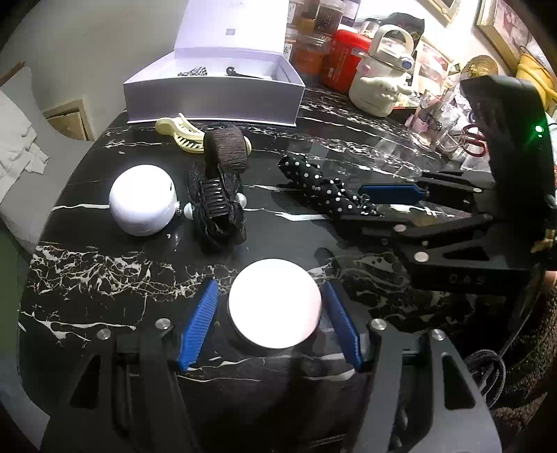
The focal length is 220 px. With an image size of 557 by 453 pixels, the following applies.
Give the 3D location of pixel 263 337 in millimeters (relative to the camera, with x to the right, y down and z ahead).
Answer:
(-7, 54, 95)

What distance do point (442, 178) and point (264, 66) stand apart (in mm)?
389

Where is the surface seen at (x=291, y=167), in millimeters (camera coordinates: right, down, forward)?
(11, -47, 168)

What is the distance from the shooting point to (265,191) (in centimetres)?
18.0

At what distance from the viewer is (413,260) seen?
0.291 feet

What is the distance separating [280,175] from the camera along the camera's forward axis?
195 millimetres

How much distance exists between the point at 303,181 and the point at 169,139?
154mm

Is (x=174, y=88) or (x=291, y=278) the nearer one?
(x=291, y=278)

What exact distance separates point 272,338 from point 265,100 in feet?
0.787

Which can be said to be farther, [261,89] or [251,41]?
[251,41]

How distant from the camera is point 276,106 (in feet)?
0.757

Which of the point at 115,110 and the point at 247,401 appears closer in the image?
the point at 247,401

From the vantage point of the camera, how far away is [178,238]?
13.9 cm

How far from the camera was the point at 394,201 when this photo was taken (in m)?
0.163

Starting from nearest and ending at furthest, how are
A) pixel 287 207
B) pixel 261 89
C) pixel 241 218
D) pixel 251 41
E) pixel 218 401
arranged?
pixel 218 401 → pixel 241 218 → pixel 287 207 → pixel 261 89 → pixel 251 41

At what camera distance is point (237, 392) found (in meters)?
0.092

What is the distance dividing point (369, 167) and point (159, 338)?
0.857 feet

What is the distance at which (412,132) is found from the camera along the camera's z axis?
1.119 feet

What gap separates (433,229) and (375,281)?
69 mm

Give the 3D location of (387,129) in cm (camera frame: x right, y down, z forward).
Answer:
(20.8, -18.3, 33.9)

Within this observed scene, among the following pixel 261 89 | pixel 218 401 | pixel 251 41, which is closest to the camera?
pixel 218 401

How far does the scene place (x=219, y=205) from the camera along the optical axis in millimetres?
131

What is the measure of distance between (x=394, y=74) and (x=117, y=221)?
0.435m
